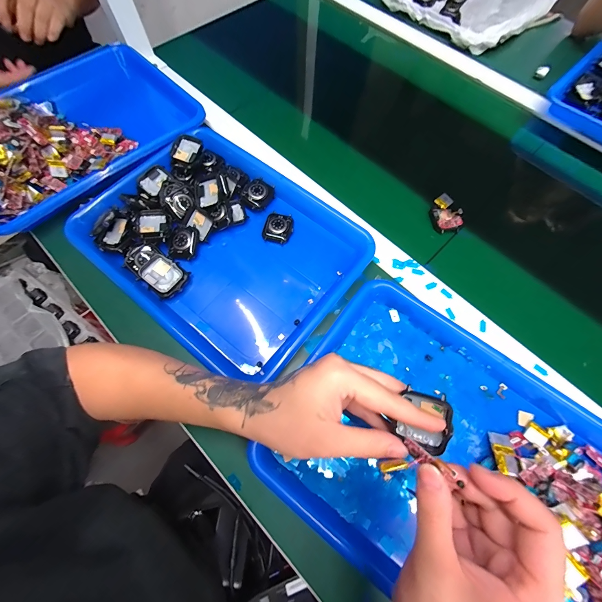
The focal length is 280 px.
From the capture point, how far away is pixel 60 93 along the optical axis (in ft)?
1.487

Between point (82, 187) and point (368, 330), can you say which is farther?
point (82, 187)

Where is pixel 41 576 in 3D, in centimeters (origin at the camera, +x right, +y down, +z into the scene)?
(-19.7, 21.0, 21.2)

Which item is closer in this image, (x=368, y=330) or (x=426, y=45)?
(x=368, y=330)

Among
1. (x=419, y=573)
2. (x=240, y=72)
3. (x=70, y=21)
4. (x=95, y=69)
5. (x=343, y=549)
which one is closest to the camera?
(x=419, y=573)

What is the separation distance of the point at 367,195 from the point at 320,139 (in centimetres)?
26.8

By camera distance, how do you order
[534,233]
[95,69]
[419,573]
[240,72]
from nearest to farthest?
1. [419,573]
2. [95,69]
3. [240,72]
4. [534,233]

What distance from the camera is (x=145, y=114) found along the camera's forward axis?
54.5 centimetres

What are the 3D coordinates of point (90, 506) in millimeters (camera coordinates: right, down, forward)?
(-198, 193, 263)

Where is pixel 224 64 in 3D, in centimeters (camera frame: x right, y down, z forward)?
(-17.9, -55.6, 65.5)

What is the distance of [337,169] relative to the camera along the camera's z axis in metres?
1.027

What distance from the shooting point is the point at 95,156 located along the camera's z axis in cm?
38.8

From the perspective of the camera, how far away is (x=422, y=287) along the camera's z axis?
0.362 m

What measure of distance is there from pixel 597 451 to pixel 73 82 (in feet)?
2.859

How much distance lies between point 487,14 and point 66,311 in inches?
42.11

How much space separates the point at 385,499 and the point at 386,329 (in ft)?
0.571

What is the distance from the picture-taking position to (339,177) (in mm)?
1042

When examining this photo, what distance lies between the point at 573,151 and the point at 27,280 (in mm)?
1169

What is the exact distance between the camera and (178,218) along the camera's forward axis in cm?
37.4

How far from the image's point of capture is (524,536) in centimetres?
16.0

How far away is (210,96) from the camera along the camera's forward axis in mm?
699

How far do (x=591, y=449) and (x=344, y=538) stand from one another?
0.272 metres

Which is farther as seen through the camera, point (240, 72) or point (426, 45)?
point (240, 72)
